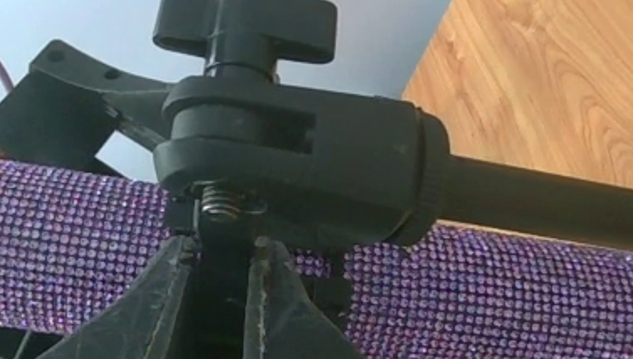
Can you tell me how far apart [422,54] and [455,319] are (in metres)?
0.57

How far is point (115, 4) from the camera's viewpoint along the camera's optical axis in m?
0.65

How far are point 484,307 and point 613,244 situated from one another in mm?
32

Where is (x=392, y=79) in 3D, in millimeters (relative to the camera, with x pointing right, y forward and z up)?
(74, 739, 101)

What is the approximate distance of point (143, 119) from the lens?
31.2 cm

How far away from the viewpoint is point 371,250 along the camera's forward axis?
0.17 m

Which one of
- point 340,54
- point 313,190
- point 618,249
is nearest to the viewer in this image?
point 313,190

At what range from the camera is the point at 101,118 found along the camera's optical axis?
12.99 inches

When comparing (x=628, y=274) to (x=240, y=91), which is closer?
(x=240, y=91)

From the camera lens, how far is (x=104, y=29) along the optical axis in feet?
2.19

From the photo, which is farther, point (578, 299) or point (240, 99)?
point (578, 299)

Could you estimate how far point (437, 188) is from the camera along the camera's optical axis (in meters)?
0.15

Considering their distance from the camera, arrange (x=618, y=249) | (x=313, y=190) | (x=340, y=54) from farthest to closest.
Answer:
(x=340, y=54) > (x=618, y=249) > (x=313, y=190)

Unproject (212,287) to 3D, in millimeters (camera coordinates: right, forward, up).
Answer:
(-20, 136, -21)

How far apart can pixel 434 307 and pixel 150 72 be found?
0.58 meters

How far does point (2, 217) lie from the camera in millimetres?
159

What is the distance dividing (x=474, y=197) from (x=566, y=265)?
0.04 meters

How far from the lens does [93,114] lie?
1.079 feet

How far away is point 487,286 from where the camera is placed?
0.573 feet

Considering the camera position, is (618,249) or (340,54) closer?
(618,249)

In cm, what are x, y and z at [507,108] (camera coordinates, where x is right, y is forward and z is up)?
(13.2, 51.7, 5.0)

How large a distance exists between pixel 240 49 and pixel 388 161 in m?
0.04
